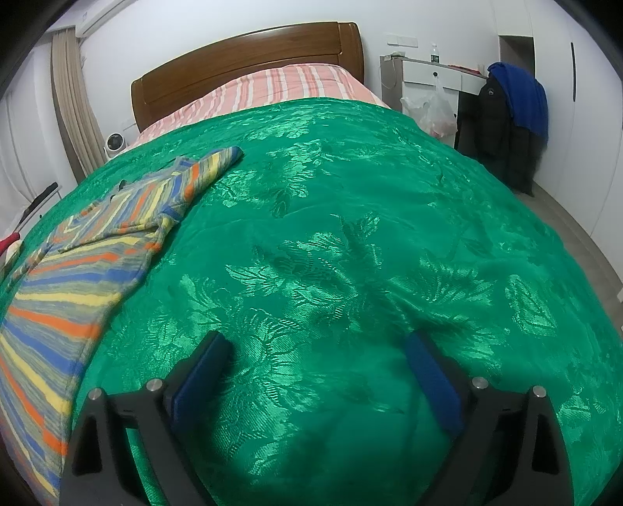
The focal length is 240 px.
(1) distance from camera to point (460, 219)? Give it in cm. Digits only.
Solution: 13
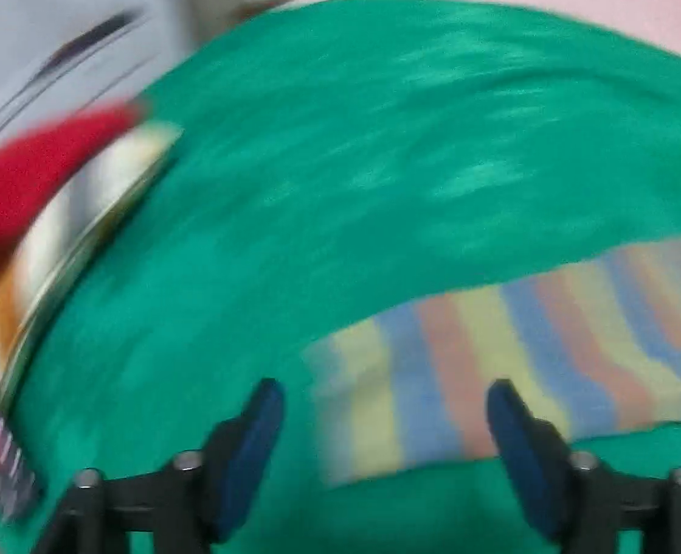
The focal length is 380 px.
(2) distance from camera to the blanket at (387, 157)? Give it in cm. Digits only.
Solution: 32
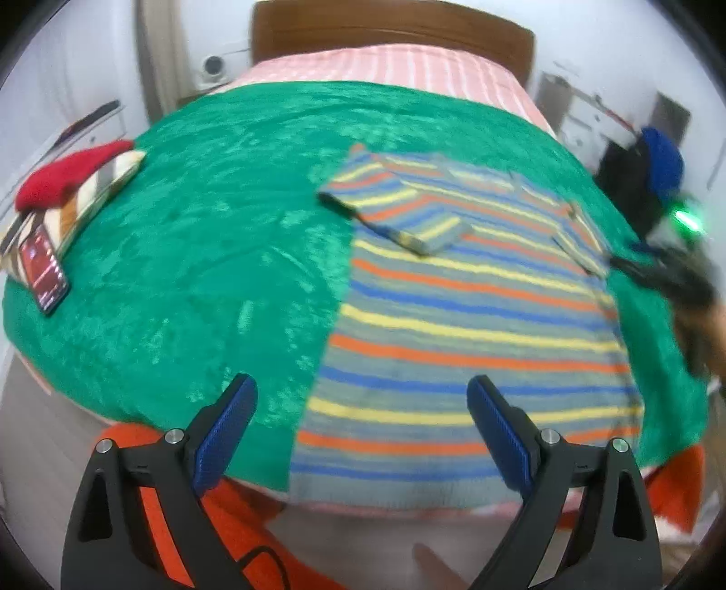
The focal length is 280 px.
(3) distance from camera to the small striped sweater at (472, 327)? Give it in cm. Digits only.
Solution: 25
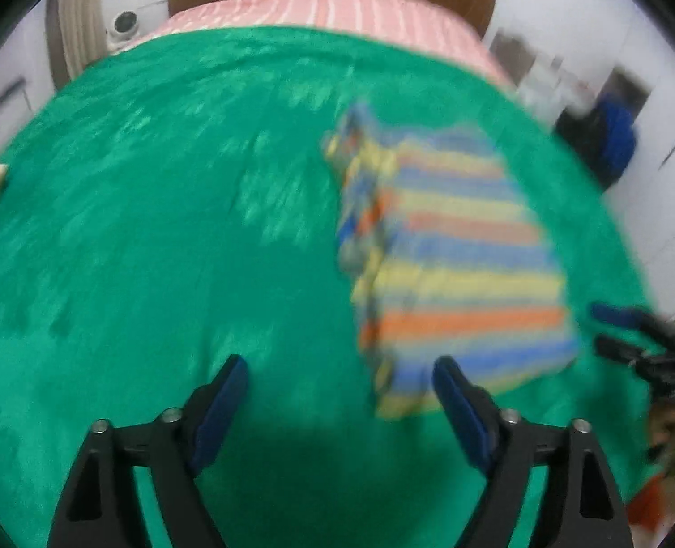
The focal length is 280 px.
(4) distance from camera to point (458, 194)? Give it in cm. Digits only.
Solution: 23
